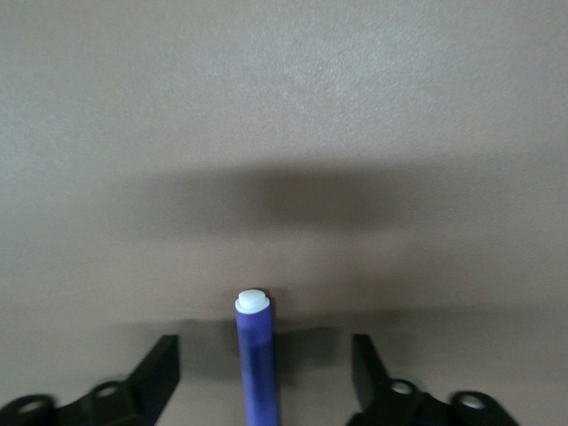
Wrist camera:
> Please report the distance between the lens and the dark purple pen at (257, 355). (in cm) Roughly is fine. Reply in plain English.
Roughly 15 cm from the viewpoint.
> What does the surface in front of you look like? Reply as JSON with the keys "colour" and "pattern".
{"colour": "greyish beige", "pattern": "plain"}
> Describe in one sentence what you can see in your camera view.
A blue-purple, pen-like object with a white tip lies between my two black gripper fingers on a plain greyish-beige surface with soft shadows across it.
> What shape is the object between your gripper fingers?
It is a long, slim cylinder with a narrower, rounded end.
